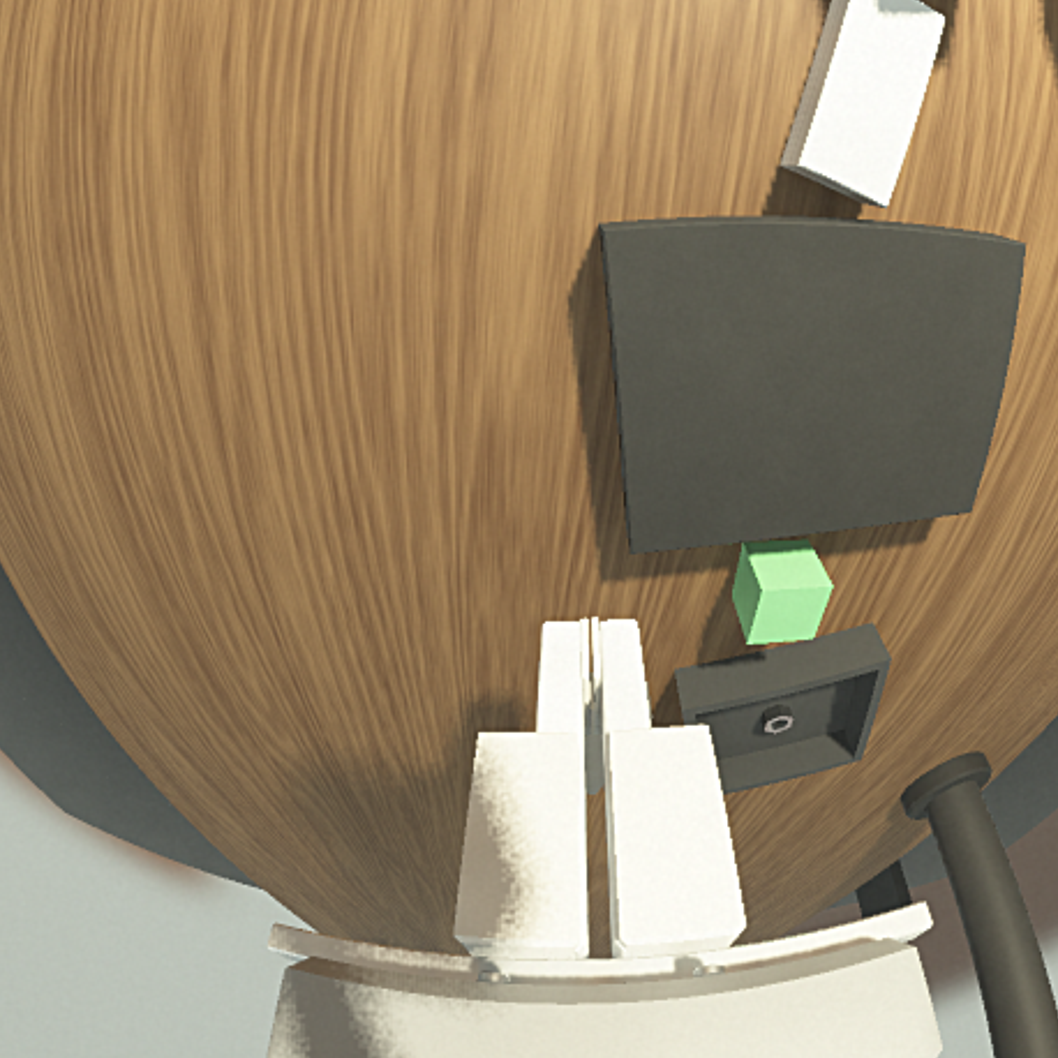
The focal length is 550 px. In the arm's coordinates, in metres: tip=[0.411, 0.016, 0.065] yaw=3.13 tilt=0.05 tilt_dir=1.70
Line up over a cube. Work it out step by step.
Cube: pixel (779, 590)
Spot straight below the gripper: (583, 494)
Gap right in the picture ≈ 0.072 m
Gap up in the picture ≈ -0.027 m
Picture right, in the arm's axes = (cos(yaw), sin(yaw)) = (cos(3.13), sin(3.13)) = (-1.000, 0.012)
Picture up, in the arm's axes = (-sin(yaw), cos(yaw)) = (-0.012, -1.000)
Move = gap right × picture right + gap up × picture up = 0.072 × (-1.000, 0.012) + (-0.027) × (-0.012, -1.000) = (-0.072, 0.028) m
New position = tip + move = (0.411, 0.016) + (-0.072, 0.028) = (0.339, 0.044) m
Length of the move = √((-0.072)² + 0.028²) = 0.077 m
Lined up already (within 0.02 m)? 0.077 ≥ 0.02, so no
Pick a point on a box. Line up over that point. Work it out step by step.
Box: pixel (802, 373)
Spot straight below the gripper: (583, 494)
Gap right in the picture ≈ 0.069 m
Gap up in the picture ≈ 0.055 m
Picture right, in the arm's axes = (cos(yaw), sin(yaw)) = (cos(3.13), sin(3.13)) = (-1.000, 0.012)
Picture up, in the arm's axes = (-sin(yaw), cos(yaw)) = (-0.012, -1.000)
Move = gap right × picture right + gap up × picture up = 0.069 × (-1.000, 0.012) + 0.055 × (-0.012, -1.000) = (-0.070, -0.054) m
New position = tip + move = (0.411, 0.016) + (-0.070, -0.054) = (0.341, -0.038) m
Length of the move = √((-0.070)² + (-0.054)²) = 0.088 m
Lined up already (within 0.02 m)? 0.088 ≥ 0.02, so no
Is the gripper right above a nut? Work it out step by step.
Nut: pixel (777, 719)
Spot straight below the gripper: (583, 494)
Gap right in the picture ≈ 0.103 m
Gap up in the picture ≈ -0.145 m
Picture right, in the arm's axes = (cos(yaw), sin(yaw)) = (cos(3.13), sin(3.13)) = (-1.000, 0.012)
Picture up, in the arm's axes = (-sin(yaw), cos(yaw)) = (-0.012, -1.000)
Move = gap right × picture right + gap up × picture up = 0.103 × (-1.000, 0.012) + (-0.145) × (-0.012, -1.000) = (-0.101, 0.146) m
New position = tip + move = (0.411, 0.016) + (-0.101, 0.146) = (0.310, 0.162) m
Length of the move = √((-0.101)² + 0.146²) = 0.178 m
Lined up (within 0.02 m)? 0.178 ≥ 0.02, so no
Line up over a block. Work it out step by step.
Block: pixel (865, 88)
Spot straight below the gripper: (583, 494)
Gap right in the picture ≈ 0.084 m
Gap up in the picture ≈ 0.145 m
Picture right, in the arm's axes = (cos(yaw), sin(yaw)) = (cos(3.13), sin(3.13)) = (-1.000, 0.012)
Picture up, in the arm's axes = (-sin(yaw), cos(yaw)) = (-0.012, -1.000)
Move = gap right × picture right + gap up × picture up = 0.084 × (-1.000, 0.012) + 0.145 × (-0.012, -1.000) = (-0.086, -0.144) m
New position = tip + move = (0.411, 0.016) + (-0.086, -0.144) = (0.325, -0.128) m
Length of the move = √((-0.086)² + (-0.144)²) = 0.168 m
Lined up already (within 0.02 m)? 0.168 ≥ 0.02, so no
